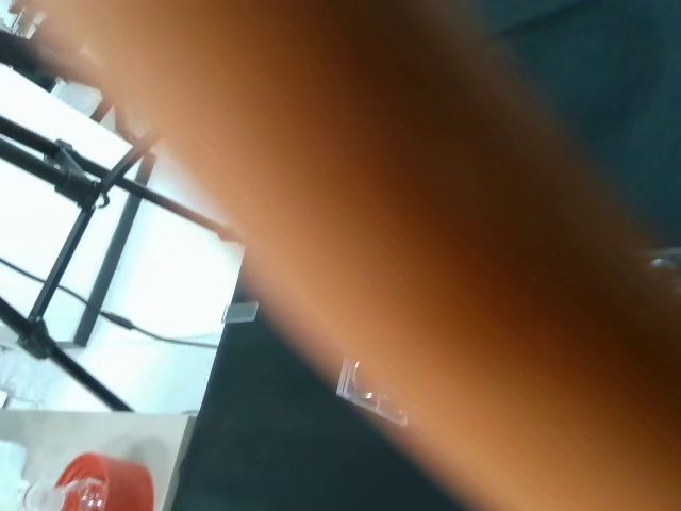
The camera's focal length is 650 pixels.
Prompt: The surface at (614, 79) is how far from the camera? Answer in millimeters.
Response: Looks like 473 millimeters.

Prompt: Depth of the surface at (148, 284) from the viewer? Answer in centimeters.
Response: About 216.7 centimeters.

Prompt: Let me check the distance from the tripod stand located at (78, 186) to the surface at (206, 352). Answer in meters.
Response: Around 1.064 meters, point to point.

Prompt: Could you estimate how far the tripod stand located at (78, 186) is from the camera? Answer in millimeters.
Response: The camera is 793 millimeters from the tripod stand located at (78, 186).

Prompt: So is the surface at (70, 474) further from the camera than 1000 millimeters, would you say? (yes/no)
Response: No

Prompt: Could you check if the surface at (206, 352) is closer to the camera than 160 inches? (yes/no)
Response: Yes

